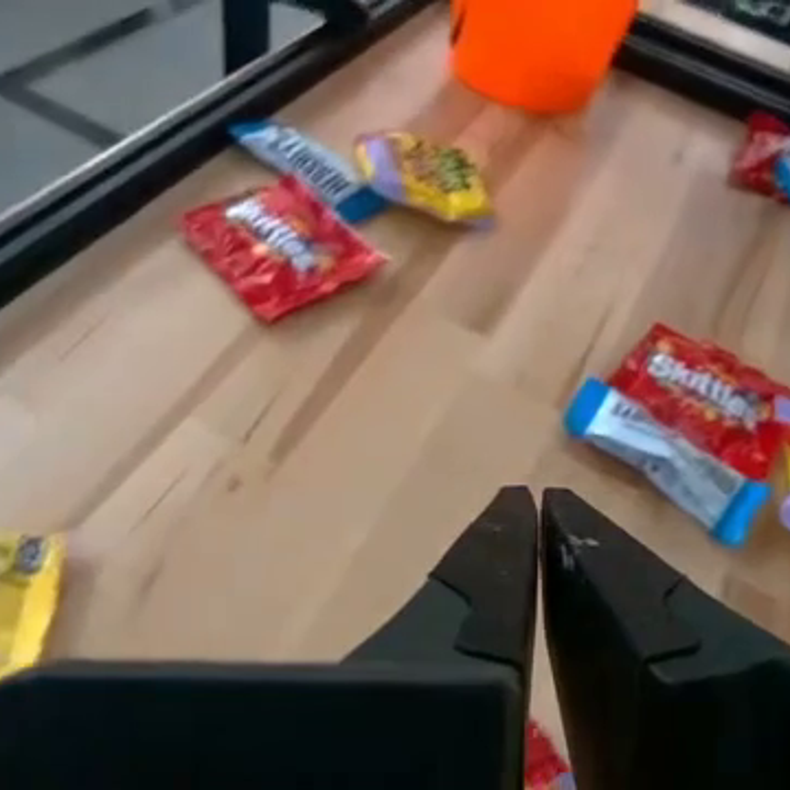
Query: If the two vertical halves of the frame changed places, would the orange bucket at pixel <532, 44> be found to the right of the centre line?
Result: No.
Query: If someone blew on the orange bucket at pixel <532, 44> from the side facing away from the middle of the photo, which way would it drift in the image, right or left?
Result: Left.
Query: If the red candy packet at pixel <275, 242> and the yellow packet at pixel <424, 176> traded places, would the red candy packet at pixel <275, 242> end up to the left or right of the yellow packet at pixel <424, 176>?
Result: Right.
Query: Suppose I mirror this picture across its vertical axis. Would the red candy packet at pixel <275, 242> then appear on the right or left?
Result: Right.
